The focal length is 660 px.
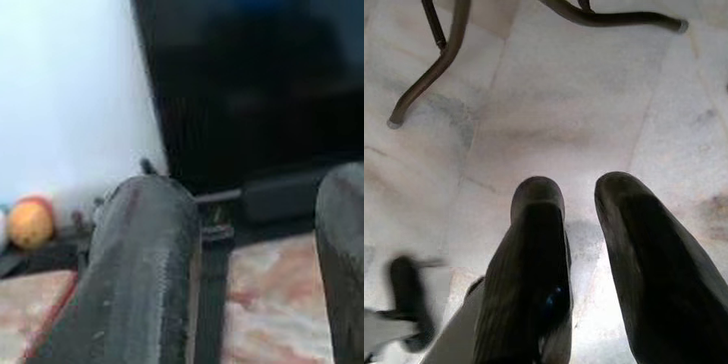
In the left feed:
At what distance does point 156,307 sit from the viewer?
0.066 meters

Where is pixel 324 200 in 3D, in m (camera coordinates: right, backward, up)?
(0.022, -0.098, -0.003)

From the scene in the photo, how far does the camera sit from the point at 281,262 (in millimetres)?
761

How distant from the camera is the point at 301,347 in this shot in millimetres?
571

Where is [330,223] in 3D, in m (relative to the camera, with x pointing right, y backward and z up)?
(0.020, -0.089, -0.006)

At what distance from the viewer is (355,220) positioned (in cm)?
8.2

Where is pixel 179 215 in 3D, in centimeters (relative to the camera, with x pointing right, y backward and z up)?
(0.0, -8.8, -0.4)

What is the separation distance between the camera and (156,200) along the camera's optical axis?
0.091 metres

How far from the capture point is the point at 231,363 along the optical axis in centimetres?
57.2

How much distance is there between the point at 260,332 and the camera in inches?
24.18

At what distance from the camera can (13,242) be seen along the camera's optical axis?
159.2cm

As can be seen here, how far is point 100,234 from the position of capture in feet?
0.289
